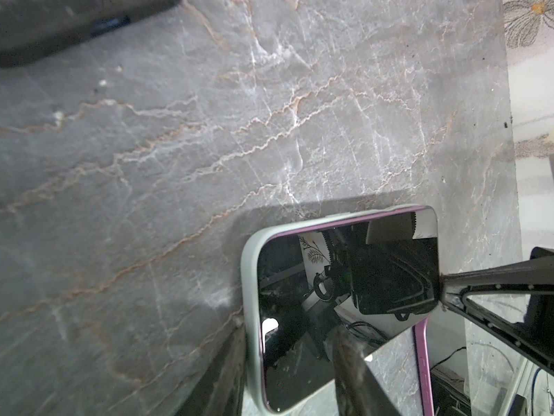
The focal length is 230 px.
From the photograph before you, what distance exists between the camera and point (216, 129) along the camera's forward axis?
0.095m

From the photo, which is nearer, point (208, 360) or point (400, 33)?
point (208, 360)

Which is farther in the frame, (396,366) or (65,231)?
(396,366)

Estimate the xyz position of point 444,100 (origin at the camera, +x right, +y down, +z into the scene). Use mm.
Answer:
(160, -96, 214)

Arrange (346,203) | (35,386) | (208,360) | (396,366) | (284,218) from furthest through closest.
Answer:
(396,366)
(346,203)
(284,218)
(208,360)
(35,386)

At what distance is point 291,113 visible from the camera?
0.379 ft

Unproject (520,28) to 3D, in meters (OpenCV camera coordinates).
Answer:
(0.429, -0.296, 0.386)

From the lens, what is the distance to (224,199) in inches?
3.81

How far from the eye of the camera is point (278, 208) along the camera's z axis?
11.1 cm

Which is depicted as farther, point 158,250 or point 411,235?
point 411,235

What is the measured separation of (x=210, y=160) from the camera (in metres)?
0.094

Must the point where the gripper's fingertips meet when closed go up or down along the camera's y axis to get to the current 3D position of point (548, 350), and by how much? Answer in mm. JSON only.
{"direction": "down", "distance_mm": 31}

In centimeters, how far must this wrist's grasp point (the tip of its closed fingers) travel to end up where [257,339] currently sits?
1.1

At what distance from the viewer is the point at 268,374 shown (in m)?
0.094

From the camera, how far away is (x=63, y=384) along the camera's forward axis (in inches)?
2.77

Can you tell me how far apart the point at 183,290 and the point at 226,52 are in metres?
0.091

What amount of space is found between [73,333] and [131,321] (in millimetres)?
14

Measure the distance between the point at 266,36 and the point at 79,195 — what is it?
9.7 cm

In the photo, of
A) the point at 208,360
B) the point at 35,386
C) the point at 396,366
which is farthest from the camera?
the point at 396,366

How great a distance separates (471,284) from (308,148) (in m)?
0.141

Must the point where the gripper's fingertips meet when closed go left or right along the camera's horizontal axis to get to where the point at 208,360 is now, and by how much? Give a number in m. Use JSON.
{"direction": "left", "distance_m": 0.030}

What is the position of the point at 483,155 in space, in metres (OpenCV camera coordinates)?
(0.254, -0.060, 0.274)

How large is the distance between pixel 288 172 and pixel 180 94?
5.5 centimetres

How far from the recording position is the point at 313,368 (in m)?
0.106

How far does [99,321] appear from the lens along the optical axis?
75mm

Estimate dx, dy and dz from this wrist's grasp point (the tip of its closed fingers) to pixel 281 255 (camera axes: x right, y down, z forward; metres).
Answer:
(-0.001, -0.031, 0.002)
